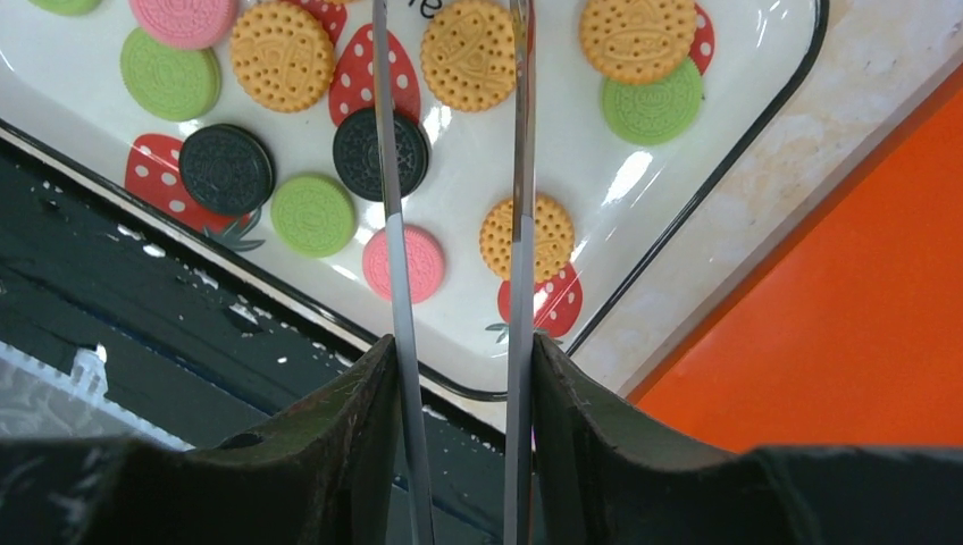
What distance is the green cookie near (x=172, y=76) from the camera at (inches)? The green cookie near (x=172, y=76) sits about 9.2in away.
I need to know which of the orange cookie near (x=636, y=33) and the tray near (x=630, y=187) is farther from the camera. The tray, it's more distant.
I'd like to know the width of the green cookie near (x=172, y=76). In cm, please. Just about 3.4cm.
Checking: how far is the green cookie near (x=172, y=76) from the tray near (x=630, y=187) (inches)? Approximately 9.1in.
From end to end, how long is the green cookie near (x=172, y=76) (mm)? Roughly 48mm.
